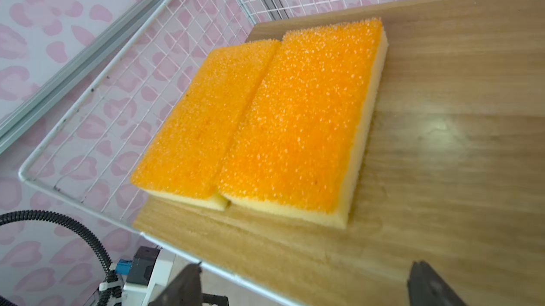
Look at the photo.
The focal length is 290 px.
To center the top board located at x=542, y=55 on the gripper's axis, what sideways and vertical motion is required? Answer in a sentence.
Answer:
117 mm right and 48 mm up should do it.
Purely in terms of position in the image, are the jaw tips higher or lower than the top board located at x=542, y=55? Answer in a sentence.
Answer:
The jaw tips are lower in the image.
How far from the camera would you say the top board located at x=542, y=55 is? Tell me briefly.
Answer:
Depth: 140 mm.
